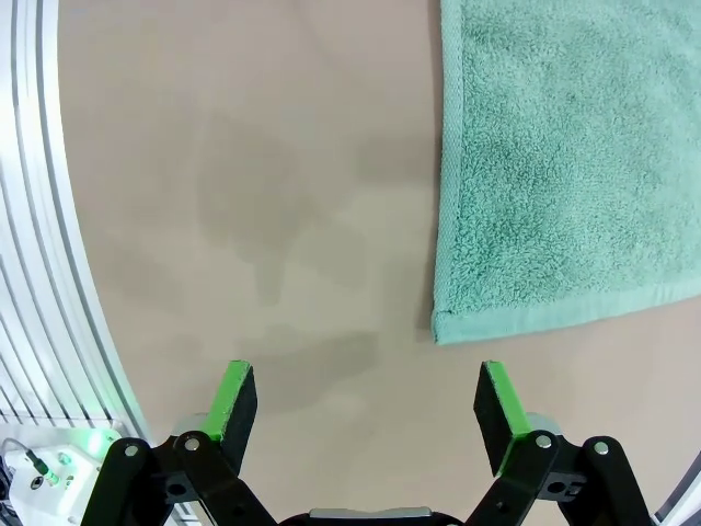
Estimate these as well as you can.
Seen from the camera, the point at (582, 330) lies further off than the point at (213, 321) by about 0.035 m.
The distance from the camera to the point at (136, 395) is 0.179 m.
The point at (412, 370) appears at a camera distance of 0.193 m.
